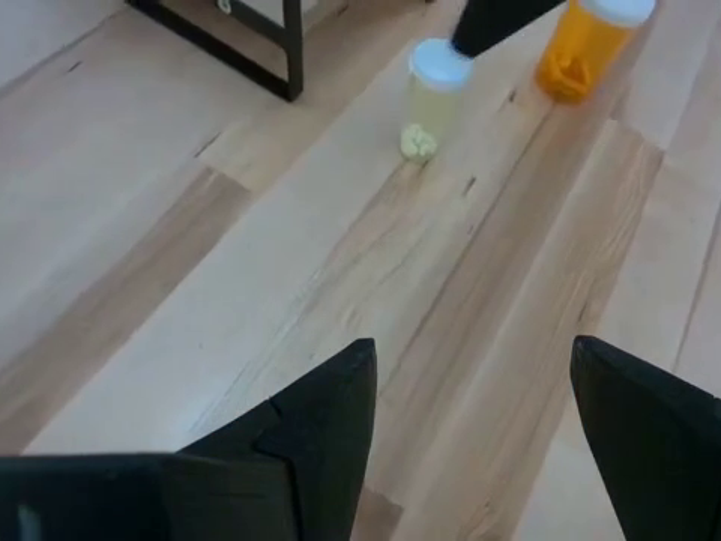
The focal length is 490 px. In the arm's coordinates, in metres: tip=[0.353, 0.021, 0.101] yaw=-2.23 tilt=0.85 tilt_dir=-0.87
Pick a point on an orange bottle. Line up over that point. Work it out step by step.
Orange bottle: pixel (597, 27)
Going straight down, the gripper lands at: (394, 436)
Offset right in the picture: about 0.092 m
Offset up in the picture: about 0.204 m
Picture right, in the arm's axes = (cos(yaw), sin(yaw)) = (cos(-2.23), sin(-2.23)) = (-0.612, -0.790)
Picture up, in the arm's axes = (-sin(yaw), cos(yaw)) = (0.790, -0.612)
Move = offset right * picture right + offset up * picture up = 0.092 * (-0.612, -0.790) + 0.204 * (0.790, -0.612) = (0.105, -0.198) m
New position = tip + move = (0.353, 0.021) + (0.105, -0.198) = (0.458, -0.177) m
Length of the move = sqrt(0.105^2 + (-0.198)^2) = 0.224 m
Lined up before the move (within 0.02 m)? 0.224 >= 0.02, so no
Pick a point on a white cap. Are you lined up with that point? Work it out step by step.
White cap: pixel (440, 65)
Going straight down, the gripper lands at: (394, 436)
Offset right in the picture: about 0.004 m
Offset up in the picture: about 0.146 m
Picture right, in the arm's axes = (cos(yaw), sin(yaw)) = (cos(-2.23), sin(-2.23)) = (-0.612, -0.790)
Picture up, in the arm's axes = (-sin(yaw), cos(yaw)) = (0.790, -0.612)
Move = offset right * picture right + offset up * picture up = 0.004 * (-0.612, -0.790) + 0.146 * (0.790, -0.612) = (0.113, -0.093) m
New position = tip + move = (0.353, 0.021) + (0.113, -0.093) = (0.466, -0.072) m
Length of the move = sqrt(0.113^2 + (-0.093)^2) = 0.146 m
Lined up (within 0.02 m)? 0.146 >= 0.02, so no
